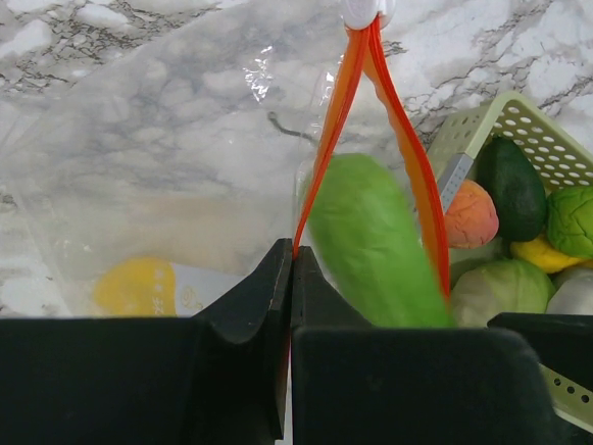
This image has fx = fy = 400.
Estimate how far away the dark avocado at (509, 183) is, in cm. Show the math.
Actual size ≈ 10.1 cm
Endpoints: (491, 139), (533, 239)
Size in pixels = sqrt((533 - 491)^2 + (239 - 139)^2) = 108 px
Distance from the camera = focal length * actual size / size in pixels = 400 * 10.1 / 108 = 37.4 cm
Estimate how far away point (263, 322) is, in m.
0.077
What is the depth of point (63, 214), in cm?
30.4
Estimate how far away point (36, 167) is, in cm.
29.6
